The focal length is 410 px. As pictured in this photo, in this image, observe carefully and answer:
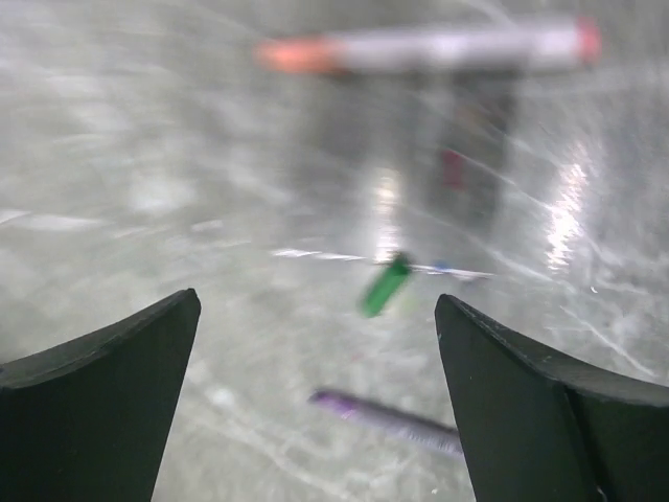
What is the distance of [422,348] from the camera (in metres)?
0.212

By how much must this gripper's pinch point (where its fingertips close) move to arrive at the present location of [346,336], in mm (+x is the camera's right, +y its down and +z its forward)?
(13, 27, 74)

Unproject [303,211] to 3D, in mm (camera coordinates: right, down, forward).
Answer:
(-15, -21, 203)

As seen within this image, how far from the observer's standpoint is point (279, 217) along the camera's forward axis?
8.18 inches

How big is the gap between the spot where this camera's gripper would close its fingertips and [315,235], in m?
0.063

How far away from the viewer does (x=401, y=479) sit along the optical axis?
9.95 inches

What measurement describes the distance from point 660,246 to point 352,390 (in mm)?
163

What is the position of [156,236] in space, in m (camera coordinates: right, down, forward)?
(-0.103, -0.010, 0.238)

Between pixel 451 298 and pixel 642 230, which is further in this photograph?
pixel 642 230

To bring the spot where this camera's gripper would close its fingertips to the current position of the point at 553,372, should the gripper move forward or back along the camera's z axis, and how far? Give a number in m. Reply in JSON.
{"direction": "back", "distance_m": 0.072}

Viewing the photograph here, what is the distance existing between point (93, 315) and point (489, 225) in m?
0.262

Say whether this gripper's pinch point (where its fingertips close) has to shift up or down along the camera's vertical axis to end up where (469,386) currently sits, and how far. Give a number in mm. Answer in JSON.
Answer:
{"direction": "down", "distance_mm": 19}

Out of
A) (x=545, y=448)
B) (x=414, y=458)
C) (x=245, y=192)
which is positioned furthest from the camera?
(x=414, y=458)

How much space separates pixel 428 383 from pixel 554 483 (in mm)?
152

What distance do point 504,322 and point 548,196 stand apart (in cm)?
6.3

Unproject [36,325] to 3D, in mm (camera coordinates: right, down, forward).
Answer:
(-225, 55, 307)

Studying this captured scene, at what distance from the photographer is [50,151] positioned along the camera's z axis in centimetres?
23.7

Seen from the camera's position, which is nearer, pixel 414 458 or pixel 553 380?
pixel 553 380

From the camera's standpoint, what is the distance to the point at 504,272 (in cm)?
18.4

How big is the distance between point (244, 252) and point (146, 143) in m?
0.077

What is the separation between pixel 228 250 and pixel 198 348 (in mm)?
78

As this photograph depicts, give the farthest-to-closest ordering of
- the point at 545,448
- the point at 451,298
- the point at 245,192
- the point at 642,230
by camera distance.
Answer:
the point at 245,192
the point at 642,230
the point at 451,298
the point at 545,448

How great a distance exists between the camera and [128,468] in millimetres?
99

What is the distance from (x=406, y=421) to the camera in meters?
0.231

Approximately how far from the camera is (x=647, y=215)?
0.159 m

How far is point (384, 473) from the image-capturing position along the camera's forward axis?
255 millimetres

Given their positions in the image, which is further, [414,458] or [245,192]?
[414,458]
